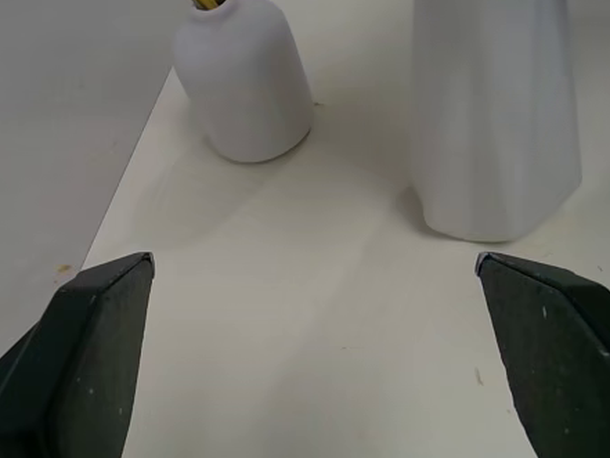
[request] Could you tell me the width of the shorter rounded white vase located at x=242, y=75 in millimetres?
[reply] 73
[request] which one is more distant the shorter rounded white vase located at x=242, y=75 or the taller faceted matte white vase located at x=493, y=78
[reply] shorter rounded white vase
